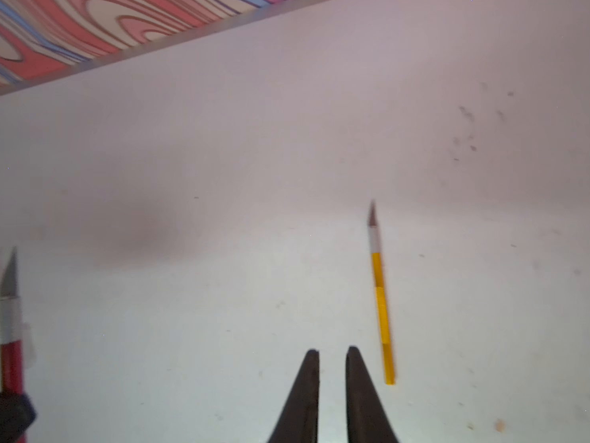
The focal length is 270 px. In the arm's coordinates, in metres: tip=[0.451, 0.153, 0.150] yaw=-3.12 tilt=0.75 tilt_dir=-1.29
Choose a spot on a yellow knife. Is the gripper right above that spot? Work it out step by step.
Yellow knife: at (381, 299)
Where the gripper would land: (373, 319)
Gap right in the picture ≈ 0.007 m
Gap up in the picture ≈ 0.016 m
Picture right, in the arm's axes = (cos(yaw), sin(yaw)) = (cos(-3.12), sin(-3.12)) = (-1.000, -0.022)
Picture up, in the arm's axes = (-sin(yaw), cos(yaw)) = (0.022, -1.000)
Move = gap right × picture right + gap up × picture up = 0.007 × (-1.000, -0.022) + 0.016 × (0.022, -1.000) = (-0.007, -0.016) m
New position = tip + move = (0.451, 0.153) + (-0.007, -0.016) = (0.444, 0.137) m
Distance to move = √((-0.007)² + (-0.016)²) = 0.017 m
Lined up (within 0.02 m)? 0.017 < 0.02, so yes
